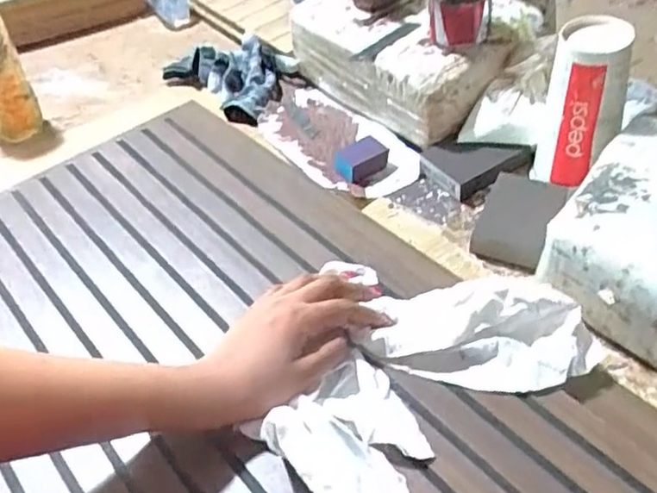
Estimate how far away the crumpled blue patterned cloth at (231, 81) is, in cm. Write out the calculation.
Edge pixels: (163, 79), (278, 79)
Real size ≈ 15.7 cm
Size in pixels = 278 − 163 = 115 px
Focal length ≈ 660 px
Distance from the camera = focal length × real size / size in pixels = 660 × 15.7 / 115 = 90.1 cm
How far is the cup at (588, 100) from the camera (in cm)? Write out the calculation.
Edge pixels: (603, 15), (567, 187)
Real size ≈ 16.9 cm
Size in pixels = √((603 − 567)² + (187 − 15)²) = 176 px
Distance from the camera = focal length × real size / size in pixels = 660 × 16.9 / 176 = 63.4 cm
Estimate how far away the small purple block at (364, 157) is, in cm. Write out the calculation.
Edge pixels: (338, 174), (383, 145)
Real size ≈ 6.1 cm
Size in pixels = √((383 − 338)² + (174 − 145)²) = 54 px
Distance from the camera = focal length × real size / size in pixels = 660 × 6.1 / 54 = 74.6 cm
